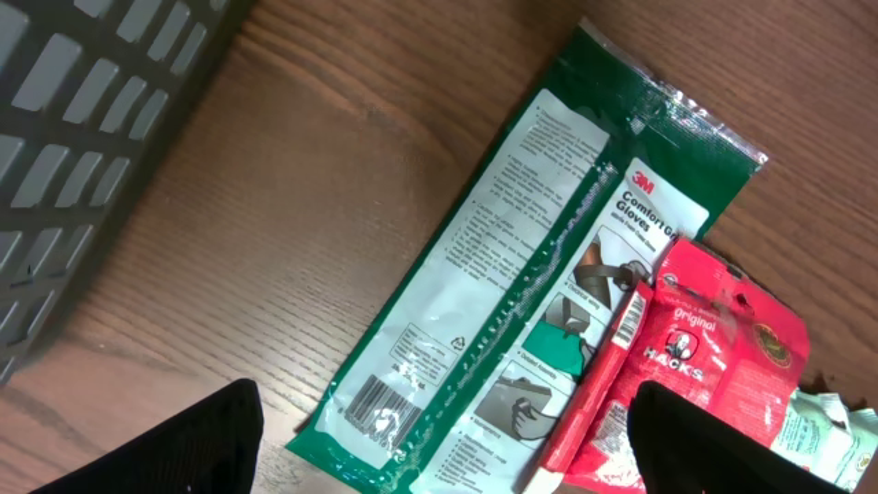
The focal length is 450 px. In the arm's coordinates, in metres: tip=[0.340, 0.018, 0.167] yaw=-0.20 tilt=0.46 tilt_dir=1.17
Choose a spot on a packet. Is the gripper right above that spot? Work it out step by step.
Packet: at (613, 172)
Spot straight below the gripper: (413, 303)
Error right in the image ≈ 0.117 m
Error up in the image ≈ 0.078 m
Image right, in the arm's axes = (cos(yaw), sin(yaw)) = (cos(-0.20), sin(-0.20)) = (0.980, -0.199)
Image up, in the arm's axes = (-sin(yaw), cos(yaw)) = (0.199, 0.980)
Move = error right · image right + error up · image up = 0.117 · (0.980, -0.199) + 0.078 · (0.199, 0.980) = (0.130, 0.053) m
Goal = tip + move = (0.340, 0.018) + (0.130, 0.053) = (0.470, 0.071) m
Distance to move = √(0.130² + 0.053²) = 0.140 m
Lined up (within 0.02 m)? 0.140 ≥ 0.02, so no
